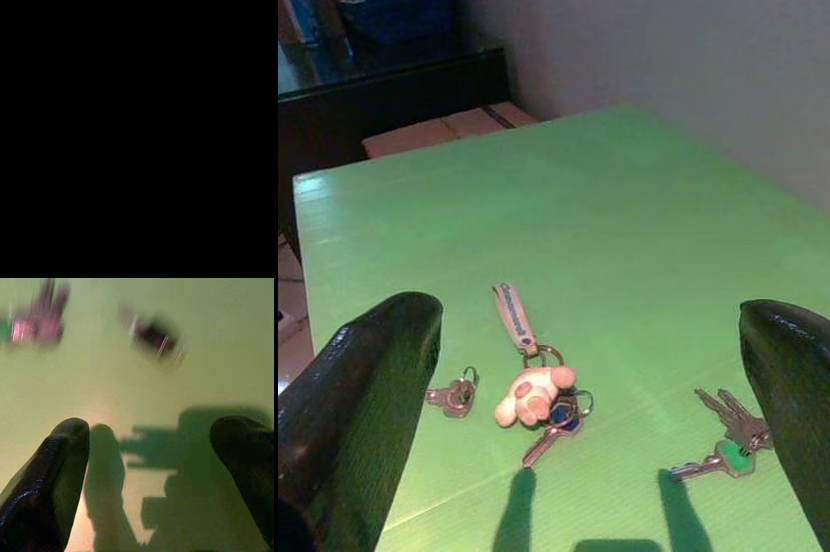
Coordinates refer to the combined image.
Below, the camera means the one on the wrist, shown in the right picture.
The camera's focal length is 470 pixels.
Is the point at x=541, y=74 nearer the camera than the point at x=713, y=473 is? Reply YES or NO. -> NO
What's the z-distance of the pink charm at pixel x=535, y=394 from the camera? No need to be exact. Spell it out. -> twenty-seven centimetres
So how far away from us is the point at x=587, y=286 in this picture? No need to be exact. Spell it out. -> thirty-eight centimetres
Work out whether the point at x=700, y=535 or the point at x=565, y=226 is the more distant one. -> the point at x=565, y=226
